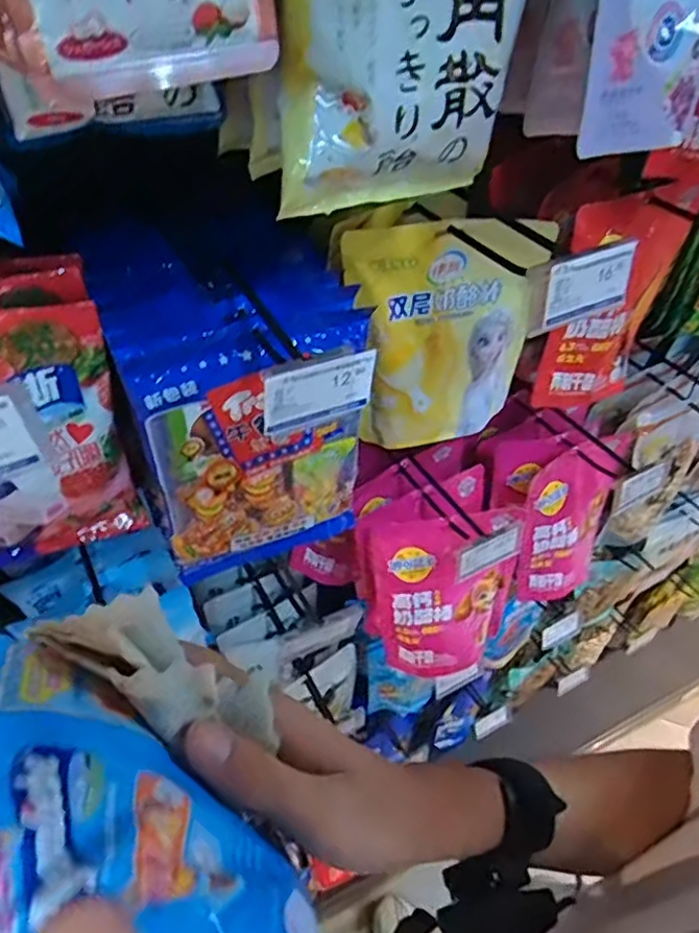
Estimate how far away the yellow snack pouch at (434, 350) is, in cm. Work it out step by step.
Edge pixels: (433, 222), (433, 444)
Real size ≈ 18.9 cm
Size in the image = 444 − 222 = 222 px
Focal length ≈ 620 px
Distance from the camera = focal length × real size ÷ size in the image = 620 × 18.9 ÷ 222 = 52.8 cm
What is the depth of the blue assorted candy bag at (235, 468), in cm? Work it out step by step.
Edge pixels: (237, 312), (311, 532)
Real size ≈ 17.8 cm
Size in the image = √((311 − 237)² + (532 − 312)²) = 232 px
Distance from the camera = focal length × real size ÷ size in the image = 620 × 17.8 ÷ 232 = 47.6 cm
